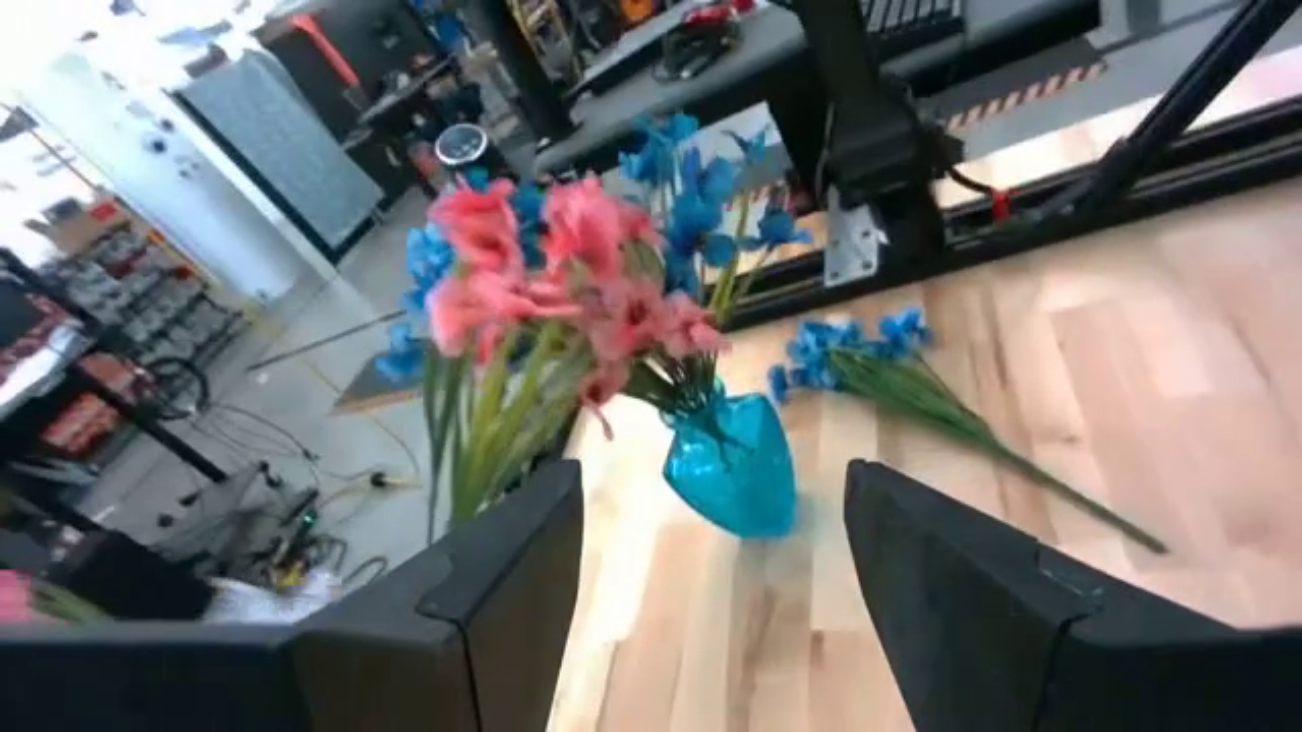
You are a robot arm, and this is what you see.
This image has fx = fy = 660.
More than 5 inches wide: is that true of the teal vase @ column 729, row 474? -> no
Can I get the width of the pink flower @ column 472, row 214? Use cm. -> The real width of the pink flower @ column 472, row 214 is roughly 2.7 centimeters.
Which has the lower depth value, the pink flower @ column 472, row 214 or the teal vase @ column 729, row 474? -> When the pink flower @ column 472, row 214 and the teal vase @ column 729, row 474 are compared by distance to the camera, the closer is the pink flower.
